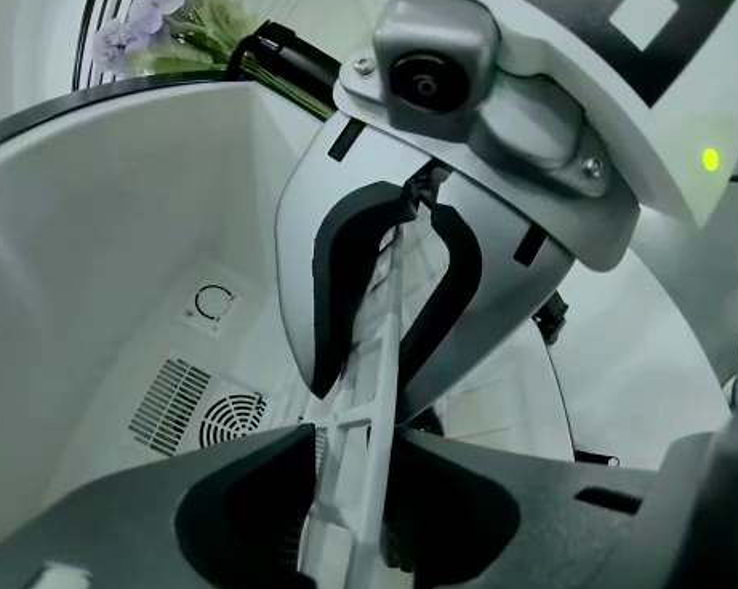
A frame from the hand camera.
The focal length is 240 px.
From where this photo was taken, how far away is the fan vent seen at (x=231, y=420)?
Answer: ~0.192 meters
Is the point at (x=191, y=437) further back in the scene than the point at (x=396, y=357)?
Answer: yes
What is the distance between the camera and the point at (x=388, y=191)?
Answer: ~0.092 meters
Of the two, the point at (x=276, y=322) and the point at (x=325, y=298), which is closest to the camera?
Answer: the point at (x=325, y=298)
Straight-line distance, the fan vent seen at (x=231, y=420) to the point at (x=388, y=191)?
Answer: ~0.234 meters
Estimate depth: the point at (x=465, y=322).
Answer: ~0.095 meters
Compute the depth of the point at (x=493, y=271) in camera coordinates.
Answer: ~0.088 meters
